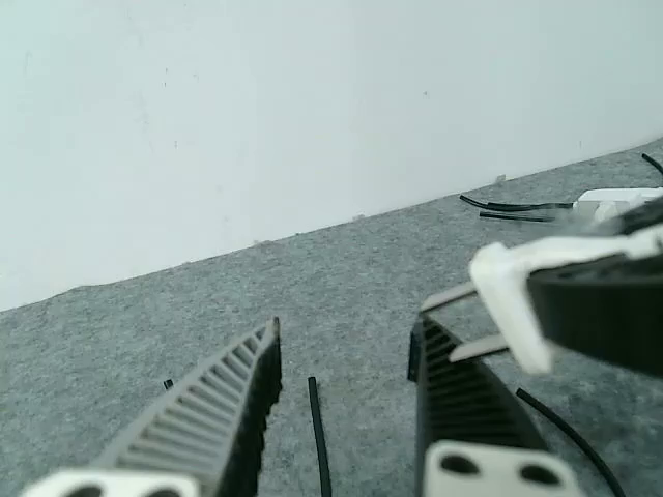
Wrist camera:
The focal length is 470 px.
distance from camera to the plug near [507, 296]: 3.2 inches
depth excess of point [488, 91] over point [455, 451]: 18.0 inches
point [322, 17] depth: 17.1 inches
depth at point [281, 273]: 18.4 inches
point [322, 17] → the plug near [507, 296] length: 16.5 inches
point [327, 251] camera range: 19.7 inches
point [359, 168] depth value: 20.5 inches
